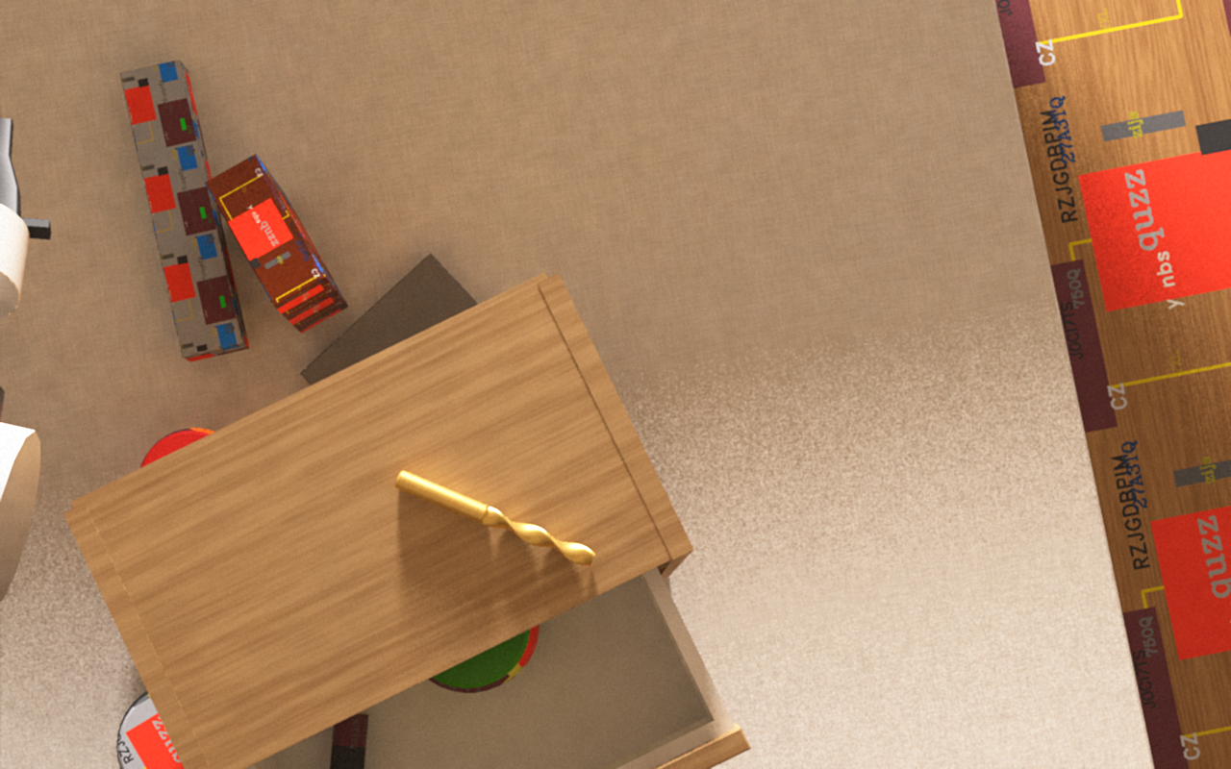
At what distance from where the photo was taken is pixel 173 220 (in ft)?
7.25

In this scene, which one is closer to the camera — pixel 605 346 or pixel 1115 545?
pixel 605 346

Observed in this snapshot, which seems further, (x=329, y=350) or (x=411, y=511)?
(x=329, y=350)

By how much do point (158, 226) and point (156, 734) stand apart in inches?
14.37

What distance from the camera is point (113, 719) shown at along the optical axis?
2.22 metres

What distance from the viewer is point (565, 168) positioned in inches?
88.85

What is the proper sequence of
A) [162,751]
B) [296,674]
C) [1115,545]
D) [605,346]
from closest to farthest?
[296,674]
[162,751]
[605,346]
[1115,545]

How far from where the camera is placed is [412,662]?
156.4 cm

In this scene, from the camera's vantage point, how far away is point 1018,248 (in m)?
2.25

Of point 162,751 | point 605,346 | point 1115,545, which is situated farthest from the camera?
point 1115,545

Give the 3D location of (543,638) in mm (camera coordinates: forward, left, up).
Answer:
(1692, 39, -137)

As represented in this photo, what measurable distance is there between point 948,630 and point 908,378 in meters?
0.18

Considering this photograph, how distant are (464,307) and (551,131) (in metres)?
0.15

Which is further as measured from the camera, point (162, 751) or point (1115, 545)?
point (1115, 545)

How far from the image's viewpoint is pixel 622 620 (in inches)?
66.66

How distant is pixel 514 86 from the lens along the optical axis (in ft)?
7.42

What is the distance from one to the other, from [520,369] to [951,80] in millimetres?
775

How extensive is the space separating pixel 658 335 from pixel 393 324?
0.19 m

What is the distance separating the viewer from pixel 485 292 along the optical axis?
2.25m

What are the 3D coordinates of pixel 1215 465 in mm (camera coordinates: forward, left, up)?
(3083, -588, -80)

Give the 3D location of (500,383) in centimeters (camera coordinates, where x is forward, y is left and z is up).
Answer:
(157.5, 5.8, 0.1)

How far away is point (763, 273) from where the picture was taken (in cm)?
225.1

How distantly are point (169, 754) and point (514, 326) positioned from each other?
631 mm
